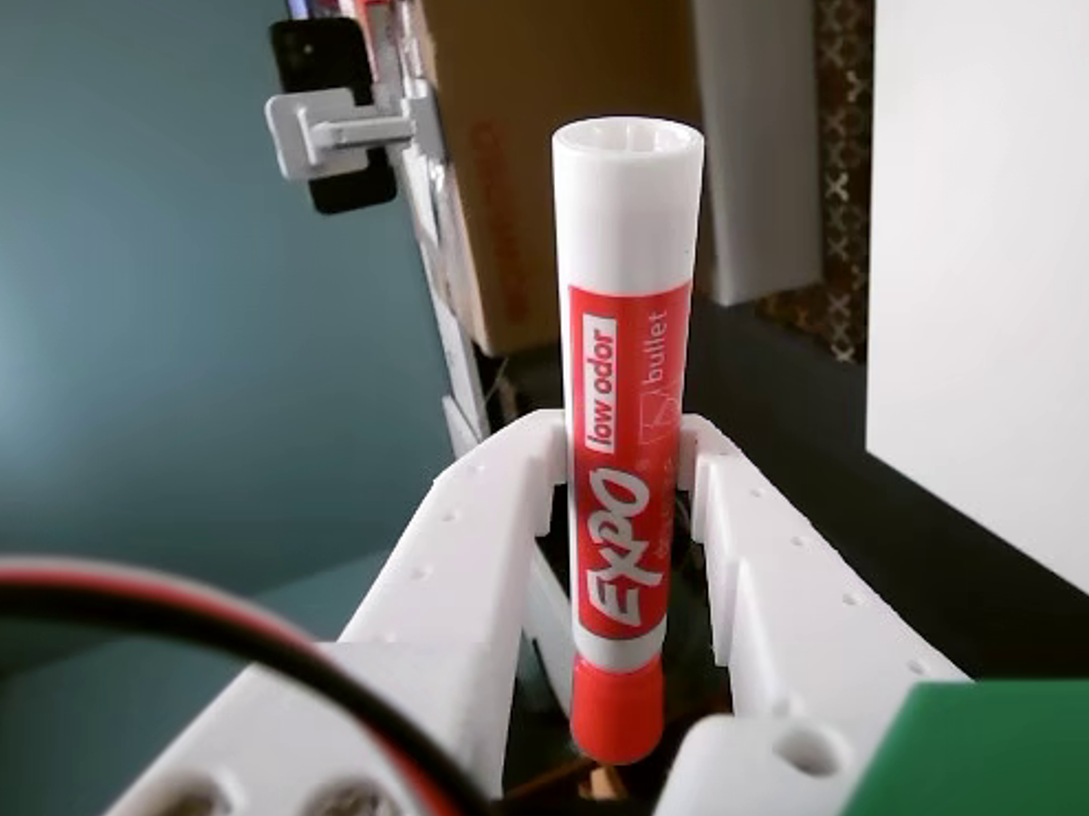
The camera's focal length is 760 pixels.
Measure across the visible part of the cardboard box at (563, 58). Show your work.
Physical size ≈ 24.3 cm
Edge pixels: (435, 89), (692, 29)
Apparent size = √((692 − 435)² + (89 − 29)²) = 264 px
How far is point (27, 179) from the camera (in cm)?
265.1
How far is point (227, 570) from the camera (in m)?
3.262
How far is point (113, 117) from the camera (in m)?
2.703
